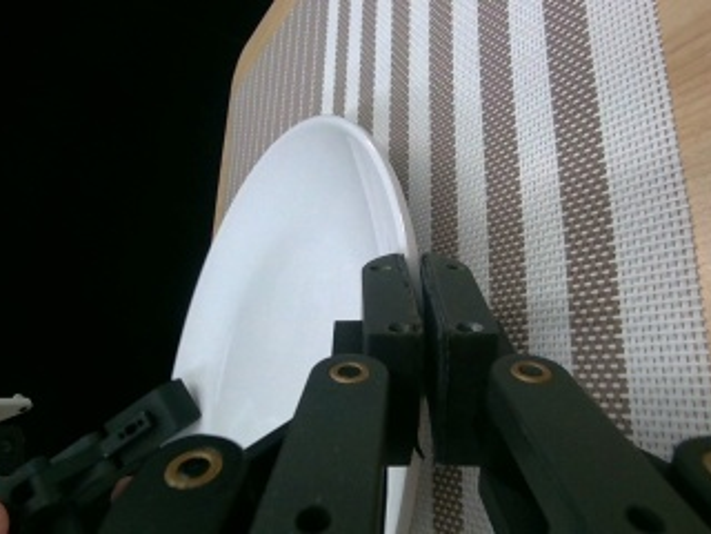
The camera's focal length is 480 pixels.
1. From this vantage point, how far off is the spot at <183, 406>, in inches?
9.3 in.
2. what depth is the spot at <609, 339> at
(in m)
0.095 m.
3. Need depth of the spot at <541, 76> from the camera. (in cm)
12.2 cm.
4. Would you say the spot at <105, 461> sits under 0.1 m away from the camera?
Nope.
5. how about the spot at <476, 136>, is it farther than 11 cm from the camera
Yep.
